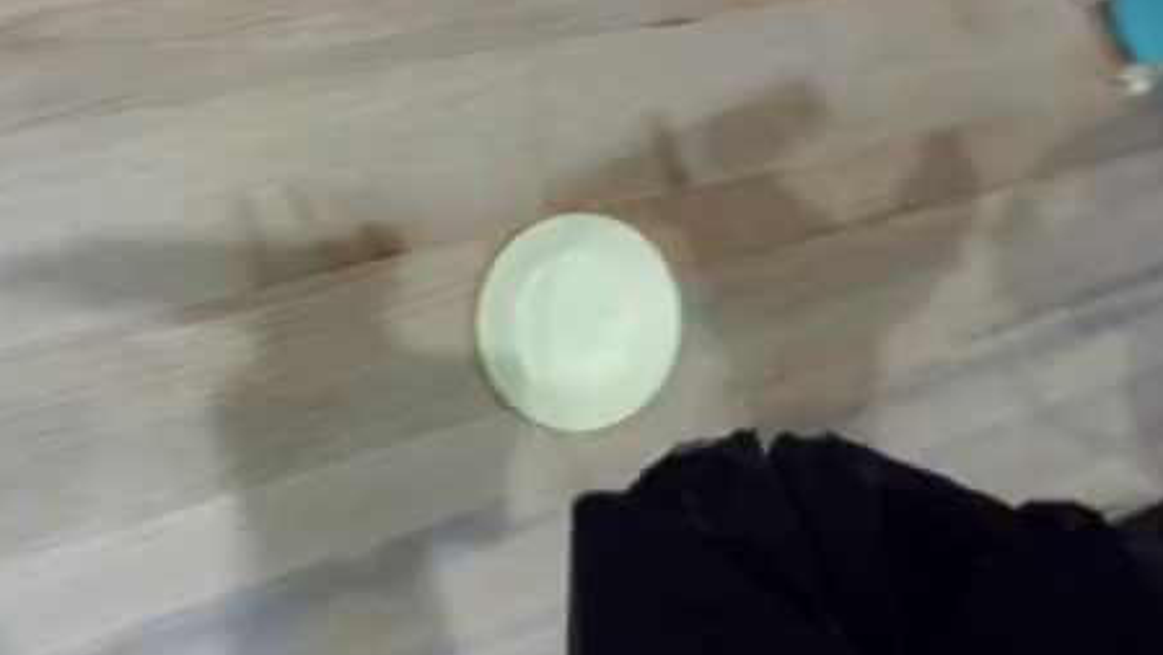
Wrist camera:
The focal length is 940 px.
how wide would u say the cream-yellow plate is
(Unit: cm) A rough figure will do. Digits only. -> 11
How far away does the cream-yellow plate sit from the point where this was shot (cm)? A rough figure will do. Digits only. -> 51
